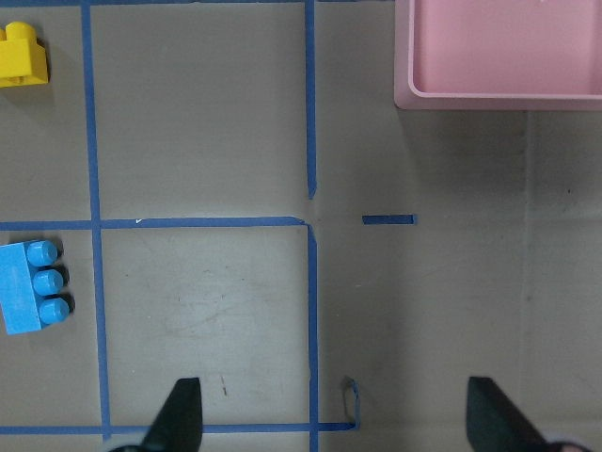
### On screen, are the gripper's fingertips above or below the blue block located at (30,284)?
below

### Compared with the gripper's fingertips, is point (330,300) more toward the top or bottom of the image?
top

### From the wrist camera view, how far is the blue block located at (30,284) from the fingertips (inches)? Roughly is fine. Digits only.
17

